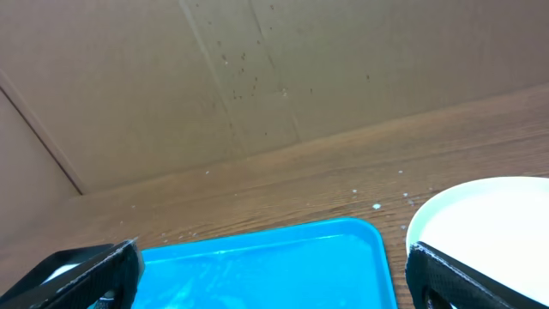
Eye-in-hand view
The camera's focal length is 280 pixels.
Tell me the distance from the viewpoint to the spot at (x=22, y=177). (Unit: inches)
It's 34.6 inches away.

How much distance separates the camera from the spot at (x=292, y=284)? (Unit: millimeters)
About 308 millimeters from the camera.

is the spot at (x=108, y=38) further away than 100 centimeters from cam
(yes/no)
No.

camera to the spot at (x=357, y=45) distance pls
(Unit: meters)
0.529 meters or so.

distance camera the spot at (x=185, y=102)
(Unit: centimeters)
The camera is 68.6 centimeters from the spot at (x=185, y=102).

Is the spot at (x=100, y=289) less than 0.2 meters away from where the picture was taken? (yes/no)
Yes.

